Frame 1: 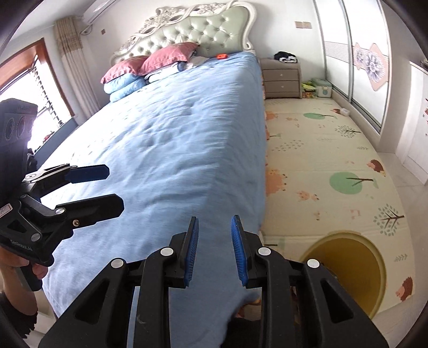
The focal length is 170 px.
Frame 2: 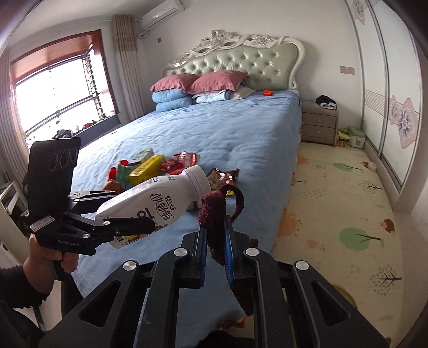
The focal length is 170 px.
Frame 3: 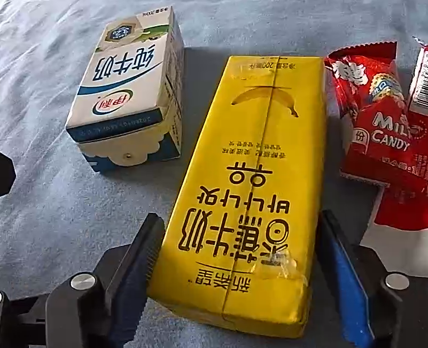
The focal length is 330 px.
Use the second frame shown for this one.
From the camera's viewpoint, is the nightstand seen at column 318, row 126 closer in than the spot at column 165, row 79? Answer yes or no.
yes
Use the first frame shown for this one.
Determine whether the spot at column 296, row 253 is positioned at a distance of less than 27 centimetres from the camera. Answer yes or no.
no
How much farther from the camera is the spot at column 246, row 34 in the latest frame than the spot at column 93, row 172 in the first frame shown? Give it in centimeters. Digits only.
7.2
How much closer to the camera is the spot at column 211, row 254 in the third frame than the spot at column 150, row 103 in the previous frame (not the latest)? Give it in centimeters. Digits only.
233.6
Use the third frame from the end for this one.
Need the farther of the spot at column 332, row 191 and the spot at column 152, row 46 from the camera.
spot at column 152, row 46
